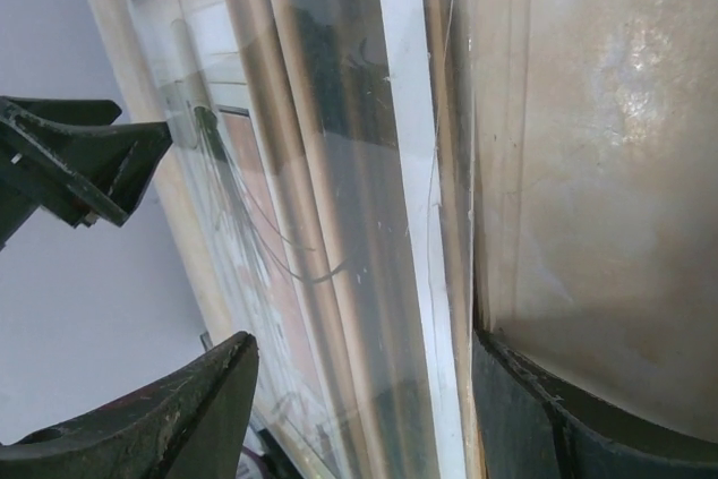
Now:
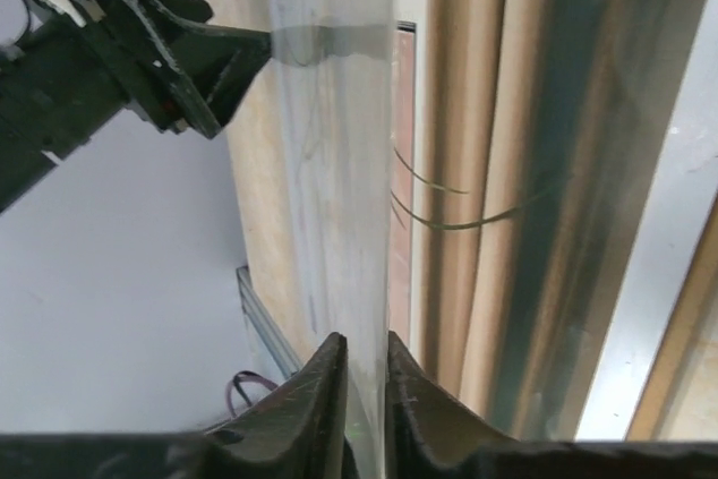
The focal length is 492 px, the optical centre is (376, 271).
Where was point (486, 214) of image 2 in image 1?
[331, 267]
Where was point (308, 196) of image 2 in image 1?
[227, 263]
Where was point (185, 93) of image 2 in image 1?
[82, 191]
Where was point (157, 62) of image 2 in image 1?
[54, 168]
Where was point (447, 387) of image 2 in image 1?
[354, 426]
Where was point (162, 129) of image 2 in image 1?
[74, 225]
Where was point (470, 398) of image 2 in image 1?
[369, 433]
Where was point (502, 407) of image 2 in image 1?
[389, 438]
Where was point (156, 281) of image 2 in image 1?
[122, 360]
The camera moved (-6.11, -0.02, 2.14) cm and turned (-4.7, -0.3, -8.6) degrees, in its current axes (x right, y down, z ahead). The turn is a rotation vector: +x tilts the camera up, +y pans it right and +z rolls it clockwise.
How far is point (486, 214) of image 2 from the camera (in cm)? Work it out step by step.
In image 1: (331, 267)
Lens distortion: small
Corrected for the turn = (331, 267) rotated by (4.7, 0.3, 8.6) degrees = (338, 220)
Shift in x = 338 − 486 = -148 px
Pixels from centre = 338 − 376 = -38 px
Depth = (focal length × move right − pixels from centre × move ahead) ÷ shift = (492 × (-6.11) − (-38) × 2.14) ÷ (-148) = (-3006.12 − (-81.32)) ÷ (-148) = -2924.8 ÷ (-148) = 19.8 cm
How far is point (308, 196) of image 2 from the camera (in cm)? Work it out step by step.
In image 1: (227, 263)
Lens distortion: small
Corrected for the turn = (227, 263) rotated by (4.7, 0.3, 8.6) degrees = (235, 201)
Shift in x = 235 − 308 = -73 px
Pixels from centre = 235 − 376 = -141 px
Depth = (focal length × move right − pixels from centre × move ahead) ÷ shift = (492 × (-6.11) − (-141) × 2.14) ÷ (-73) = (-3006.12 − (-301.74)) ÷ (-73) = -2704.38 ÷ (-73) = 37.0 cm
